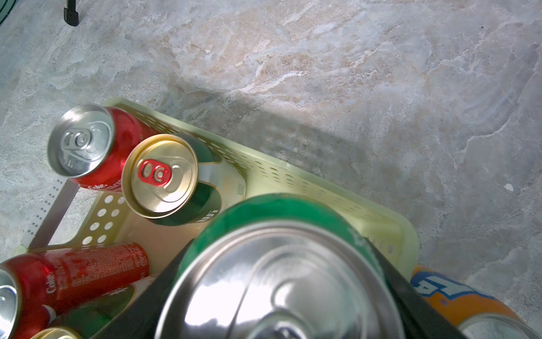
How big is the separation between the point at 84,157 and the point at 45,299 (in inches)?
3.51

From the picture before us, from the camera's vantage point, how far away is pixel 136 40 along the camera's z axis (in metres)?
0.331

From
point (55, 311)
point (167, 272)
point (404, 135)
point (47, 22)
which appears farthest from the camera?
point (47, 22)

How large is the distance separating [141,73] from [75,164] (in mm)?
220

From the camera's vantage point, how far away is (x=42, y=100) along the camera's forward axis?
12.66 inches

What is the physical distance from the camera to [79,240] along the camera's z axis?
21.2cm

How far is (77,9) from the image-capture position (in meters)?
0.369

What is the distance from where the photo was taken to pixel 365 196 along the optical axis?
0.225m

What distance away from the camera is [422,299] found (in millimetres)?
55

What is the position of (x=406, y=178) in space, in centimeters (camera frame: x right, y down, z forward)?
(15.5, 0.9, 22.4)

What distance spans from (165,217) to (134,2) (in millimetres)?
416

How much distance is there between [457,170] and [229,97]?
0.953 ft

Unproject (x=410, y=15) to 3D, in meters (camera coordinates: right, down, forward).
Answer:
(0.200, -0.206, 0.276)

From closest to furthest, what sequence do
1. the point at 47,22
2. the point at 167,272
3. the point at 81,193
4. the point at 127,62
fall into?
the point at 167,272 → the point at 81,193 → the point at 127,62 → the point at 47,22

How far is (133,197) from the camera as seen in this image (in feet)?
0.453

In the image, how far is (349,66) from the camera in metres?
0.268

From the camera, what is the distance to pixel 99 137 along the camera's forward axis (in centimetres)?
15.1

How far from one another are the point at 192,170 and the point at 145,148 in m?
0.041

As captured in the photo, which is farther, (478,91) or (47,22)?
(47,22)

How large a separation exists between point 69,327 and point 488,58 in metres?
0.477

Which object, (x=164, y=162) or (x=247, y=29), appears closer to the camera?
(x=164, y=162)

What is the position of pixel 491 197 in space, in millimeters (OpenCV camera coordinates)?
(237, 28, 209)

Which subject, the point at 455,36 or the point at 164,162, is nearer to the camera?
the point at 164,162
